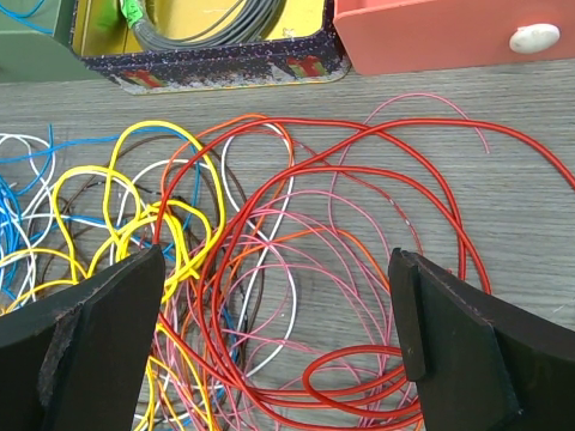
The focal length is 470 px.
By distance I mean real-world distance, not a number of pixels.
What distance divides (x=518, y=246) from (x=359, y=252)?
0.082 meters

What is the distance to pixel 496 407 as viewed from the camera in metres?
0.080

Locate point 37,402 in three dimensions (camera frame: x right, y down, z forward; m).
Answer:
(-0.041, 0.031, 0.077)

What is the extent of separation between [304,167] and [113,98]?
16.1cm

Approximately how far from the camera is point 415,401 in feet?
0.790

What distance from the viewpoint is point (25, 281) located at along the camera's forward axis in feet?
1.084

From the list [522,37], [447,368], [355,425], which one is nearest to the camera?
[447,368]

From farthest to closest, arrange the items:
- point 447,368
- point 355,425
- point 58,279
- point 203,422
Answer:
1. point 58,279
2. point 203,422
3. point 355,425
4. point 447,368

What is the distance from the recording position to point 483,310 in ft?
0.316

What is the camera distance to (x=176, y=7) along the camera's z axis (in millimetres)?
330

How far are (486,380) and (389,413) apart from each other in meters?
0.166

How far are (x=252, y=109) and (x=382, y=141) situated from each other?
0.088 meters

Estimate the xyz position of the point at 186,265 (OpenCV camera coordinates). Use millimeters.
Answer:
(-58, 28, 267)

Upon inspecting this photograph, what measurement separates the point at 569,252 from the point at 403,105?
117 mm

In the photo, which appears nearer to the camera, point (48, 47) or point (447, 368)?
point (447, 368)

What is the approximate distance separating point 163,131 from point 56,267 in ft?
0.413

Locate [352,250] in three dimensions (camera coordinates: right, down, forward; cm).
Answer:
(3.7, 2.0, 26.6)

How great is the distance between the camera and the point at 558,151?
24.1 centimetres

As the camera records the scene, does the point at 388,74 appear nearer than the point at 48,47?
Yes

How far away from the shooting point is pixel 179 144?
1.034 ft

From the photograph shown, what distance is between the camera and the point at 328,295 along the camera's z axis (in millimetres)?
267

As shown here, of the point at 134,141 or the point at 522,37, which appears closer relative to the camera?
the point at 522,37

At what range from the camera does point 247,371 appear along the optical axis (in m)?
0.274
